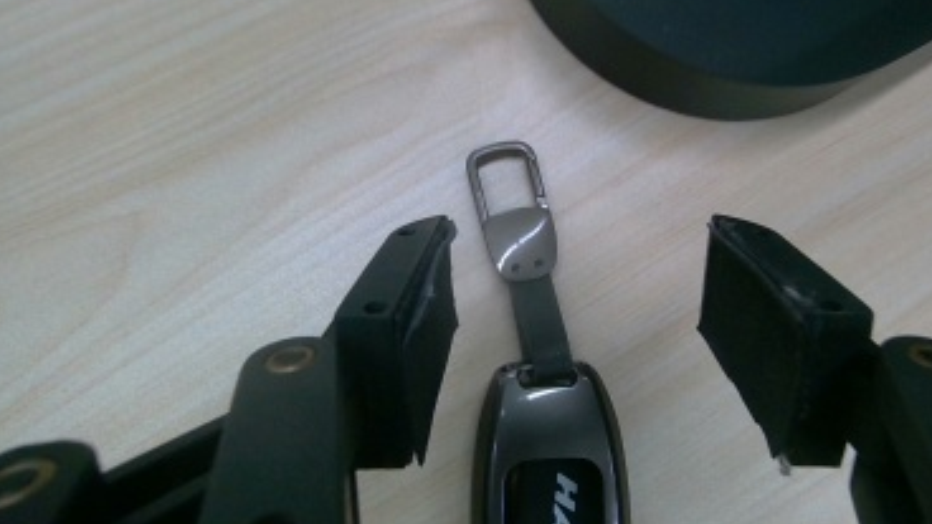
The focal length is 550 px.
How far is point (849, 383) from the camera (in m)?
0.073
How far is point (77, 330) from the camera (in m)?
0.149
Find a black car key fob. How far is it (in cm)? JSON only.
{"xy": [550, 477], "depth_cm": 13.7}
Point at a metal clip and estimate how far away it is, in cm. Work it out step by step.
Pixel: (517, 229)
Endpoints: (496, 143), (531, 280)
Apparent size = √((531 − 496)² + (280 − 143)²) = 141 px
Actual size ≈ 4.3 cm
Depth = focal length × actual size / apparent size = 550 × 4.3 / 141 = 16.8 cm
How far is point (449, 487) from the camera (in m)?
0.153
